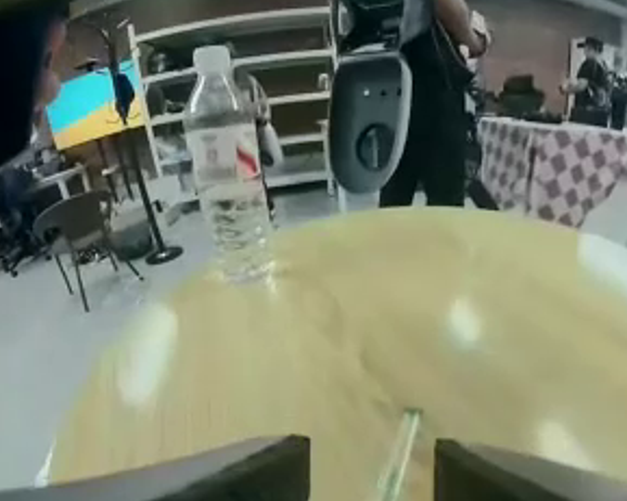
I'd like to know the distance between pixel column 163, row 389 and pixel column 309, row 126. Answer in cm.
366.9 centimeters
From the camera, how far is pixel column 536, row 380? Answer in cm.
17.3 centimeters
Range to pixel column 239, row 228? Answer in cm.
31.6 centimeters
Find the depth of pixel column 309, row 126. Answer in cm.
357.7 centimeters
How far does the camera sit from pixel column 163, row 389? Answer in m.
0.223 meters
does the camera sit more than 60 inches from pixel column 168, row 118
Yes
